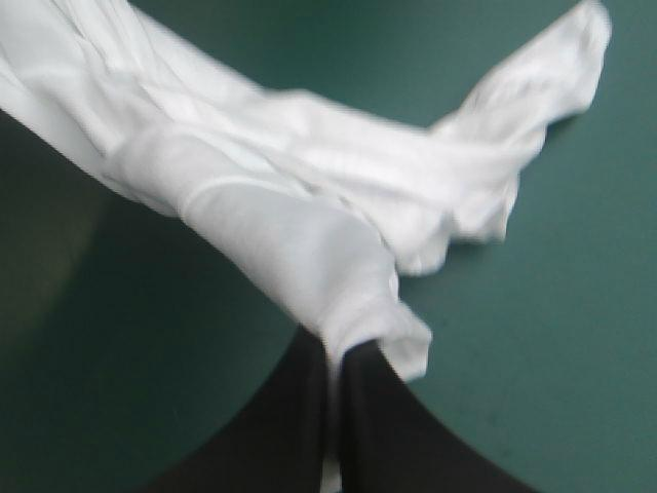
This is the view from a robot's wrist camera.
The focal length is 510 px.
I'd like to know the distance between the spot at pixel <189, 389> and the spot at pixel <233, 454>. I need it in centimetres. 32.5 centimetres
I want to know how far the spot at pixel <538, 425> is from the camera. I need it in centimetres. 35.4 centimetres
Estimate the camera's range to the spot at pixel <189, 389>. I need it in centimetres. 36.8 centimetres
From the camera's point of view, which is nearer: the spot at pixel <630, 421> or the spot at pixel <283, 366>? the spot at pixel <283, 366>
how far the spot at pixel <22, 426> from the spot at pixel <630, 421>
I need it in centimetres. 42.6 centimetres
What's nearer the camera in this picture, the spot at pixel <95, 206> or the spot at pixel <233, 454>? the spot at pixel <233, 454>
